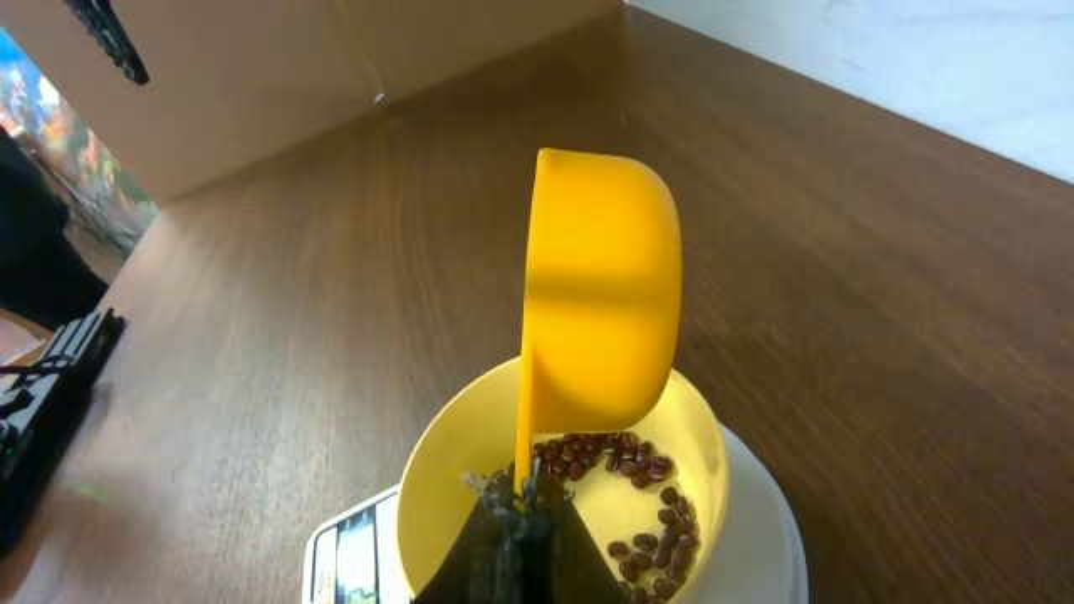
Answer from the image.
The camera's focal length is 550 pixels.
Find the true width of the bright-yellow scoop.
2.9 cm

Estimate the actual length of the bright-yellow scoop.
5.6 cm

Q: distance between the bowl at pixel [467, 438] and the bright-yellow scoop at pixel [606, 244]?
15.6 cm

Depth estimate for the bright-yellow scoop, please.
10.1 cm

